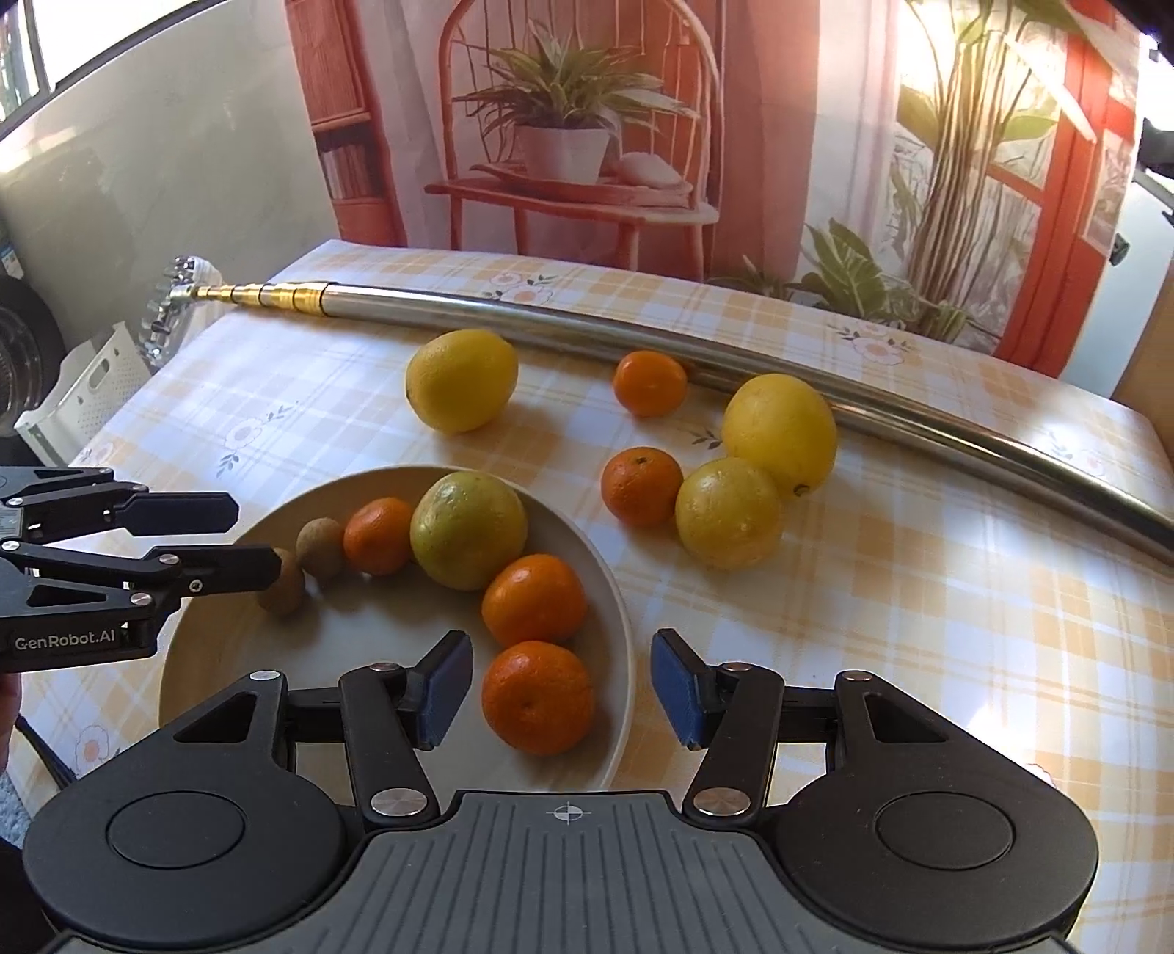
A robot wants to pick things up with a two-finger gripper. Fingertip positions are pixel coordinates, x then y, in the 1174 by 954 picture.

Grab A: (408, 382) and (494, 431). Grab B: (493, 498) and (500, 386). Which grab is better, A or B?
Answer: A

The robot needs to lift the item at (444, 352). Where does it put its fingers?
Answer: [[388, 419], [545, 374]]

